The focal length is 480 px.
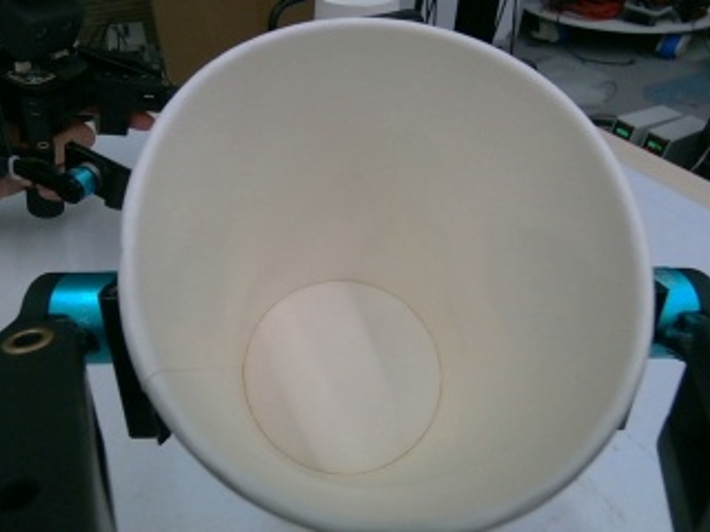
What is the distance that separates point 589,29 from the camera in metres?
2.649

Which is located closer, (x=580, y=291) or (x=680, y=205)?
(x=580, y=291)

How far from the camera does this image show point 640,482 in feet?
0.711

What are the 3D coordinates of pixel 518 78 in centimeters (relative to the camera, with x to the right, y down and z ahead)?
(2.6, -3.0, 8.0)

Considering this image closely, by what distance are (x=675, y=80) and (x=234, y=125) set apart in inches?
105.92

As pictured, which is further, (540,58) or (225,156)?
(540,58)

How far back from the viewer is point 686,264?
32.2 cm

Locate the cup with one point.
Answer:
(384, 275)

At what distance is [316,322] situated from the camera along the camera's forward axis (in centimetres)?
12.8

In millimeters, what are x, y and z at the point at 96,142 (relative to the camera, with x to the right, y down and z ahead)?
(-239, -114, 428)

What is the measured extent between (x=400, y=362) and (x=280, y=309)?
0.035m

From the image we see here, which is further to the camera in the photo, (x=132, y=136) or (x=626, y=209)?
(x=132, y=136)

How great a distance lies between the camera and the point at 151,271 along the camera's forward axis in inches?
2.62

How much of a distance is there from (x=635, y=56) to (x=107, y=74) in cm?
276.5

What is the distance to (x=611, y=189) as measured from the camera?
76mm

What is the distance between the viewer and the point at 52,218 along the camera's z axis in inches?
12.83

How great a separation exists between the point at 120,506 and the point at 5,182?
0.735ft

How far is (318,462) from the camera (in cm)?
10.8
